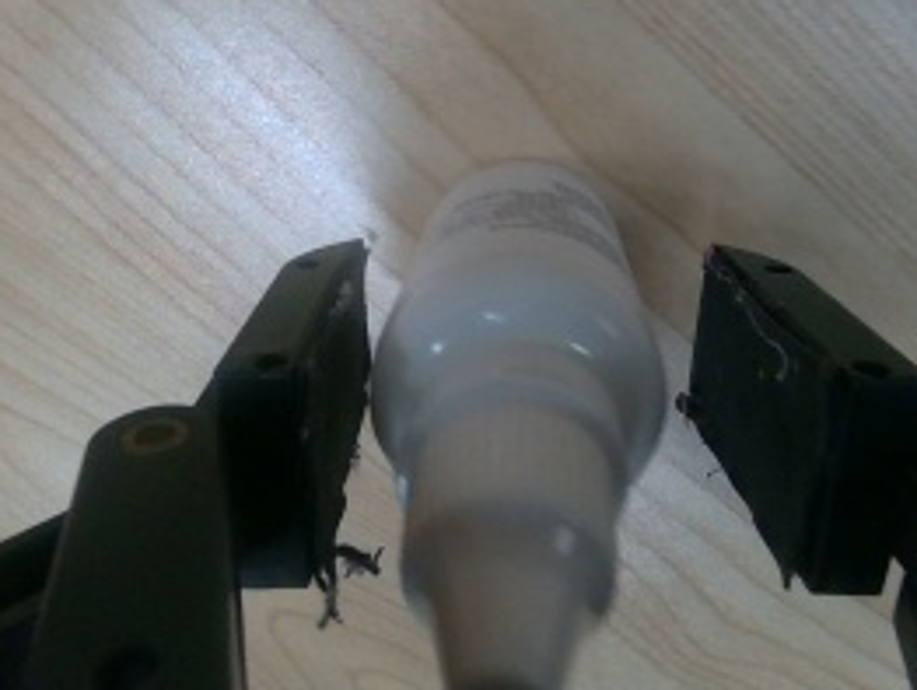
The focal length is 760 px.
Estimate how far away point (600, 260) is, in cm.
8.1
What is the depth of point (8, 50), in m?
0.121
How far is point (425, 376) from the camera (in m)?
0.073
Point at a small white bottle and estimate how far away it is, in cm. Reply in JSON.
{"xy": [516, 383], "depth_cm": 6.7}
